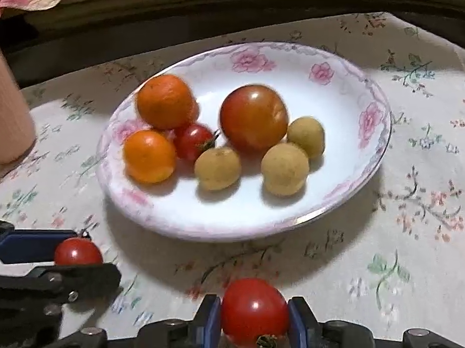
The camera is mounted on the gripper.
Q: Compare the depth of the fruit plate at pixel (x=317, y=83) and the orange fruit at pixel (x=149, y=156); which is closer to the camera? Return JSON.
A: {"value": "orange fruit"}
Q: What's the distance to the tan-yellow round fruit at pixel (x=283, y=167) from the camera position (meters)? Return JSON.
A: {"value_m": 0.202}
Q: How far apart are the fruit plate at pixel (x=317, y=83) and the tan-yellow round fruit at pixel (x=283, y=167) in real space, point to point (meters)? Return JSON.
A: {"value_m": 0.098}
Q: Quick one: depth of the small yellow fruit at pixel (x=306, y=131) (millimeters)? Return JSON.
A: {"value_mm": 214}
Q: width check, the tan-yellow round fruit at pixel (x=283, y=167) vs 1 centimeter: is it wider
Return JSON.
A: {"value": true}
